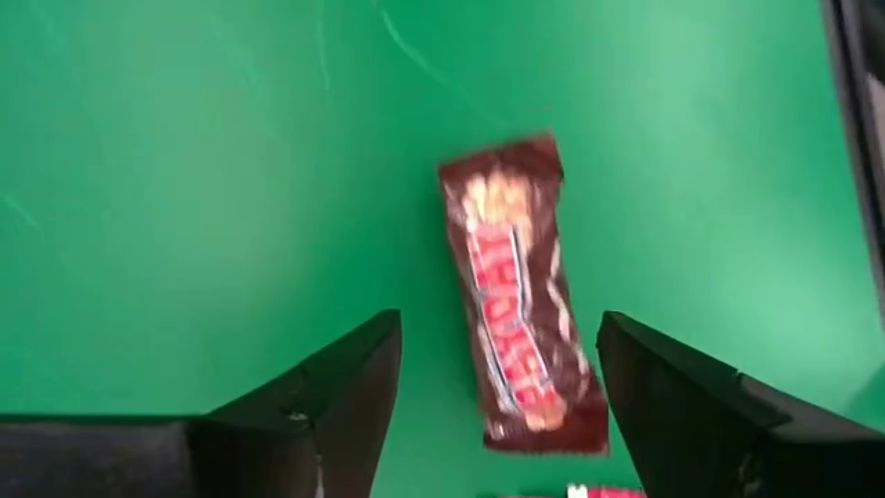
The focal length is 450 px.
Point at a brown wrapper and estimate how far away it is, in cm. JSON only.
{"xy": [542, 399], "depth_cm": 12.0}
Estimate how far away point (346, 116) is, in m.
0.142
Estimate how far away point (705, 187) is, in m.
0.173
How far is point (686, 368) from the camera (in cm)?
7.4
